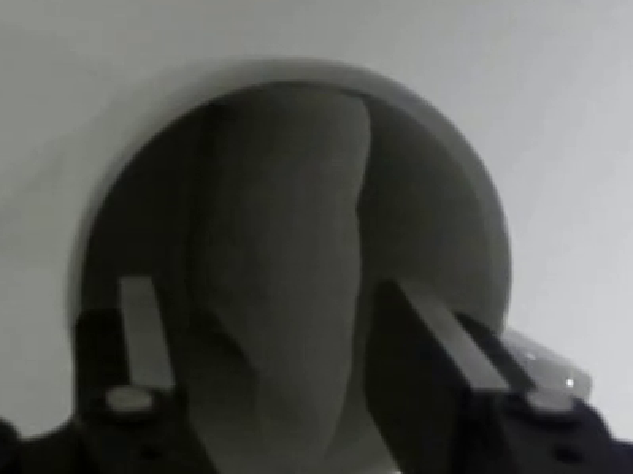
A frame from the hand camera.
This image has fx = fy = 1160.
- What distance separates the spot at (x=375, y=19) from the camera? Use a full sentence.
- The camera sees the spot at (x=375, y=19) at a depth of 29.0 centimeters.
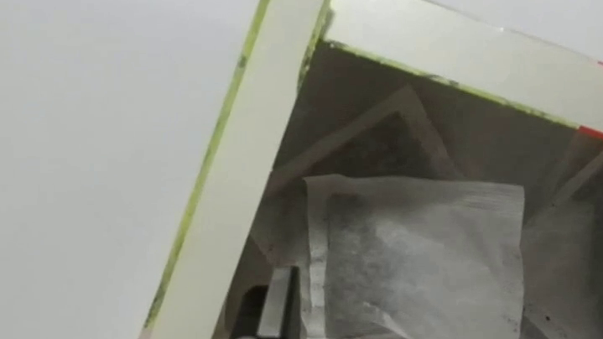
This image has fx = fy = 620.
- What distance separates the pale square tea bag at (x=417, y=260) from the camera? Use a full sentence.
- The camera sees the pale square tea bag at (x=417, y=260) at a depth of 19.3 centimeters.
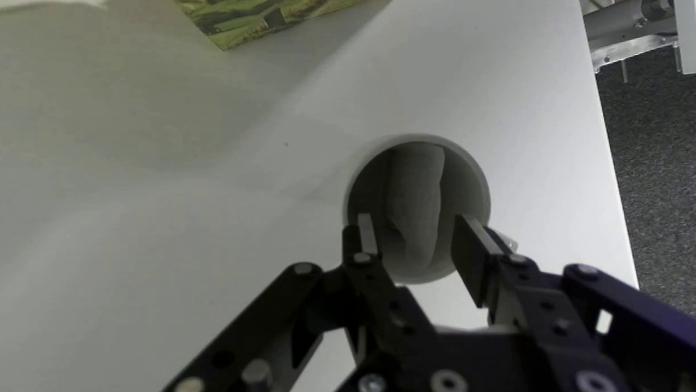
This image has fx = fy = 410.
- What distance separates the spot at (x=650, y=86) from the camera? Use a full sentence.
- The camera sees the spot at (x=650, y=86) at a depth of 131.5 centimeters.
